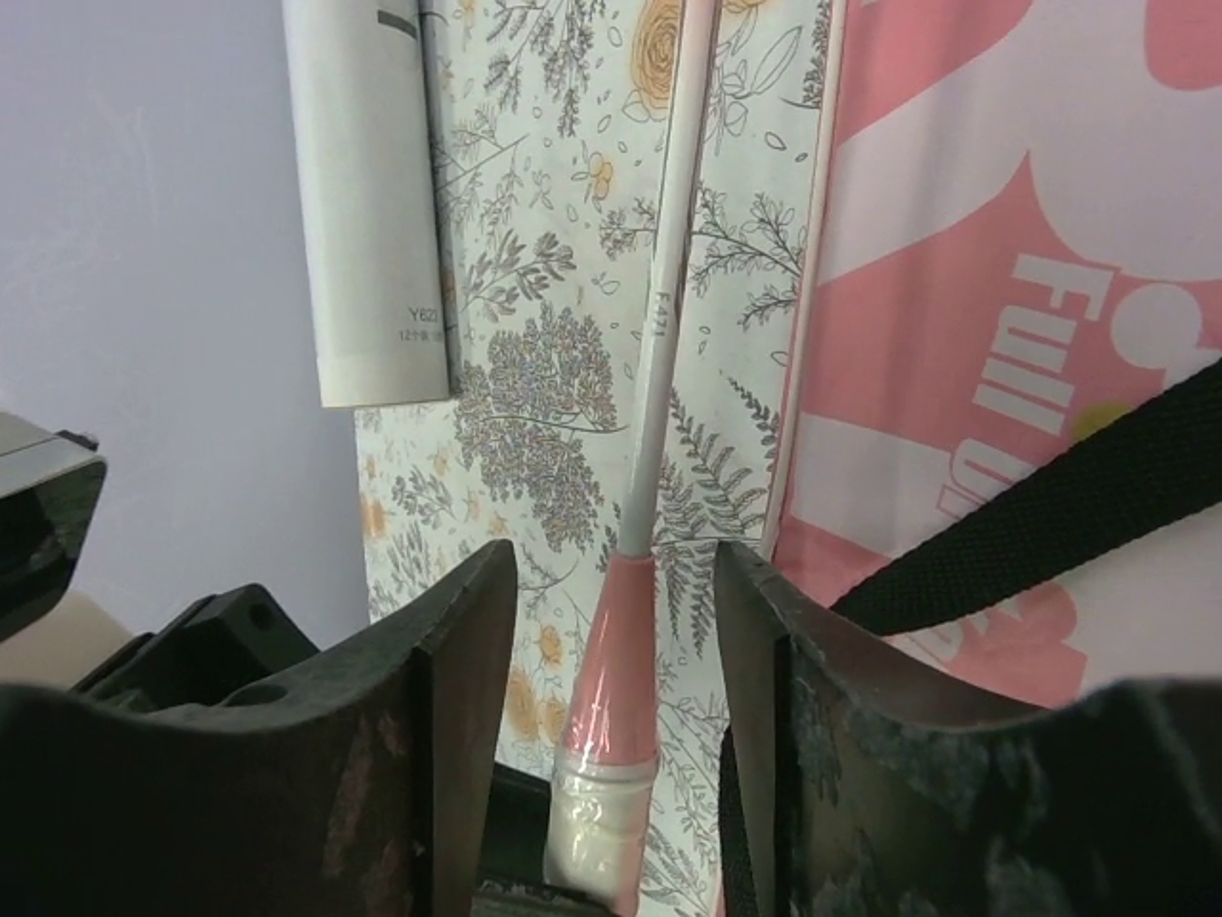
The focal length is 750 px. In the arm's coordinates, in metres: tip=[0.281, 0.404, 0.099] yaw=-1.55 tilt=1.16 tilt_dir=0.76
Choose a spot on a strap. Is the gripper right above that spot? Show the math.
Strap: pixel (1148, 472)
Where the gripper would land: (632, 560)
Gap right in the picture ≈ 0.071 m
Gap up in the picture ≈ 0.022 m
Picture right, in the arm's axes = (cos(yaw), sin(yaw)) = (cos(-1.55), sin(-1.55)) = (0.021, -1.000)
Picture up, in the arm's axes = (-sin(yaw), cos(yaw)) = (1.000, 0.021)
Move = gap right × picture right + gap up × picture up = 0.071 × (0.021, -1.000) + 0.022 × (1.000, 0.021) = (0.023, -0.071) m
Goal = tip + move = (0.281, 0.404) + (0.023, -0.071) = (0.304, 0.333) m
Length of the move = √(0.023² + (-0.071)²) = 0.075 m
Lined up (within 0.02 m)? 0.075 ≥ 0.02, so no
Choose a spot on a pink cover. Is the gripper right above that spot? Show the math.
Pink cover: pixel (1020, 272)
Where the gripper would land: (632, 560)
Gap right in the picture ≈ 0.047 m
Gap up in the picture ≈ 0.055 m
Picture right, in the arm's axes = (cos(yaw), sin(yaw)) = (cos(-1.55), sin(-1.55)) = (0.021, -1.000)
Picture up, in the arm's axes = (-sin(yaw), cos(yaw)) = (1.000, 0.021)
Move = gap right × picture right + gap up × picture up = 0.047 × (0.021, -1.000) + 0.055 × (1.000, 0.021) = (0.056, -0.046) m
Goal = tip + move = (0.281, 0.404) + (0.056, -0.046) = (0.337, 0.358) m
Length of the move = √(0.056² + (-0.046)²) = 0.072 m
Lined up (within 0.02 m)? 0.072 ≥ 0.02, so no
